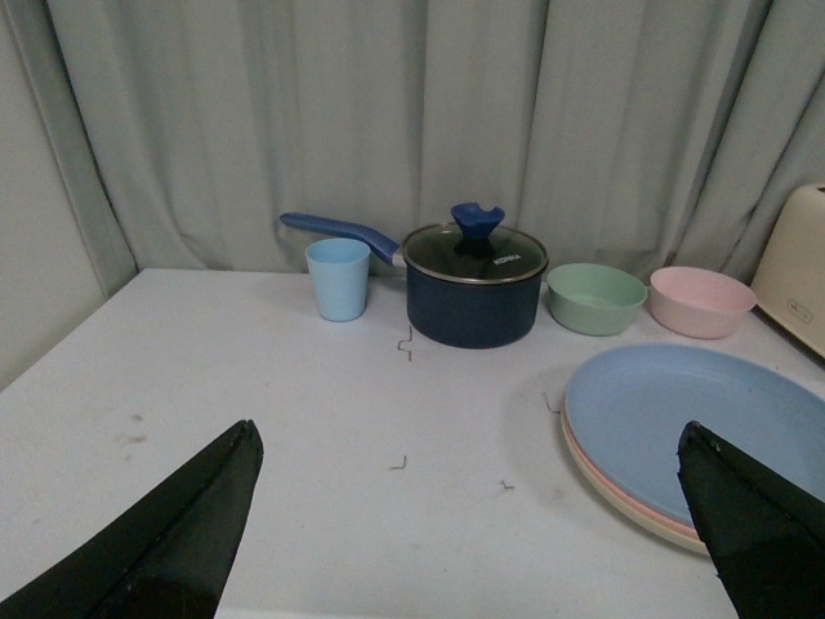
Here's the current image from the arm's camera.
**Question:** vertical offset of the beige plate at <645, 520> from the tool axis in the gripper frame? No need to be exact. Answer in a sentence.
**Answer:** You'd move 24 cm down.

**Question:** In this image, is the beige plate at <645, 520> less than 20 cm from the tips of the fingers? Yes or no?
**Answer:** no

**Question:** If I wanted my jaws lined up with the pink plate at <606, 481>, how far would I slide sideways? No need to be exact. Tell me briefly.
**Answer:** Something like 14 cm right.

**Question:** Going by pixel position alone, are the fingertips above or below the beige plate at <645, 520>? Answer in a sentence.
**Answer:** The fingertips appear above the beige plate at <645, 520> in the picture.

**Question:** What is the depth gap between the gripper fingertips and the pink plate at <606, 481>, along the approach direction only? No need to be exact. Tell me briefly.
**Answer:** Around 19 cm forward.

